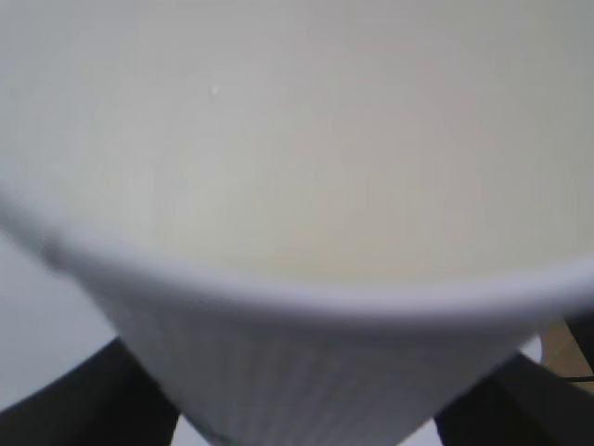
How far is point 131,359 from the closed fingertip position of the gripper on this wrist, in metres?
0.048

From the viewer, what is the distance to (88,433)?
0.064 m

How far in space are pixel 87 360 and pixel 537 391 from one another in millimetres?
78

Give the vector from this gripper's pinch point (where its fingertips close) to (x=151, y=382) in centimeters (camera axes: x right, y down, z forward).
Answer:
(-3.0, 0.2, -3.2)

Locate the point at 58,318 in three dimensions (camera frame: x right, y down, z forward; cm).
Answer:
(-18.1, 8.4, 35.0)

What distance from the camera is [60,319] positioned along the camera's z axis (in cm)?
35.0

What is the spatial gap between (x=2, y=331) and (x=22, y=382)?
5.0 centimetres

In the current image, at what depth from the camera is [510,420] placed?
2.75 inches

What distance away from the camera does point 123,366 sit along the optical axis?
0.084 m

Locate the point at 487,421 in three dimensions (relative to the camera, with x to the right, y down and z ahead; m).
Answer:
(0.032, 0.036, 0.078)

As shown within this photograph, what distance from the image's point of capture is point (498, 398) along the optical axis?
74 millimetres

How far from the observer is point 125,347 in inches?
3.60

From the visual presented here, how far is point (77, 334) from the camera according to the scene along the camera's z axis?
34.1 cm

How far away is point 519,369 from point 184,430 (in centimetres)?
25.5

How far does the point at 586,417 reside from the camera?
66 millimetres

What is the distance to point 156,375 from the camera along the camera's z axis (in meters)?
0.089

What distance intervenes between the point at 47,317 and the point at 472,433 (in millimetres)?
349

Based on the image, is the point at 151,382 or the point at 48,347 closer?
the point at 151,382

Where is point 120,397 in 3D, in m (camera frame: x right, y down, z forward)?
(-0.029, 0.031, 0.075)

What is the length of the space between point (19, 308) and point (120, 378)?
335mm

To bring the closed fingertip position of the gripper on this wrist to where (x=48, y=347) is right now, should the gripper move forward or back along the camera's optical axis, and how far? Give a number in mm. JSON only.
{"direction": "forward", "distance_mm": 210}

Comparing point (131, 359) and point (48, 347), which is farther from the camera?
point (48, 347)
